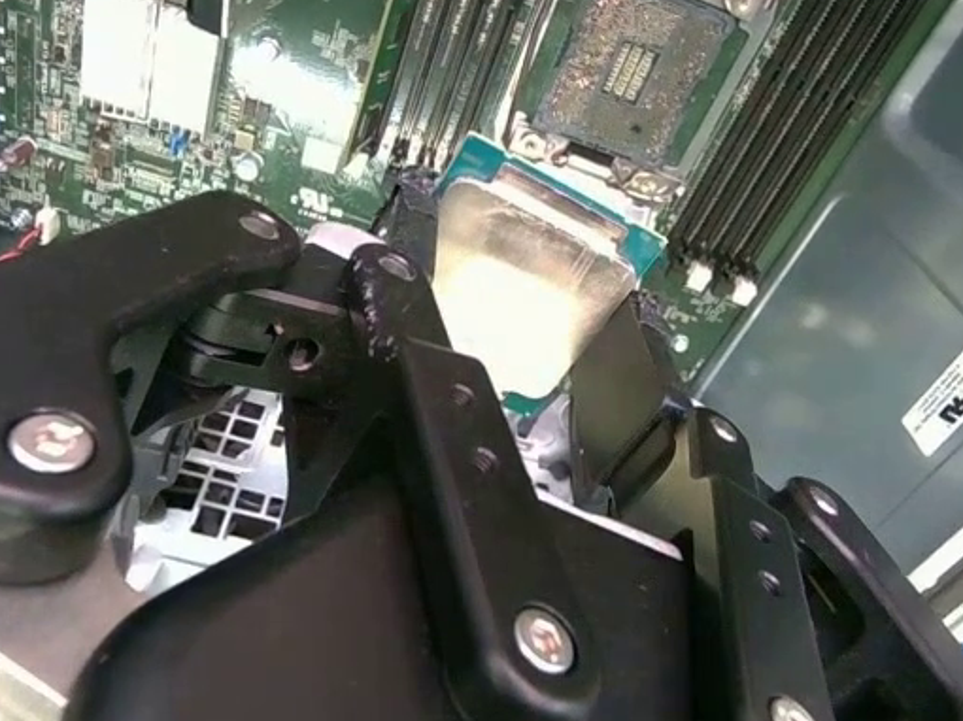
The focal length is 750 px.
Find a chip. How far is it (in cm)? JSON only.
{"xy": [639, 55], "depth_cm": 25.6}
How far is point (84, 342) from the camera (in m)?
0.071
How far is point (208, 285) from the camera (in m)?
0.089
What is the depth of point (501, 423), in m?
0.086
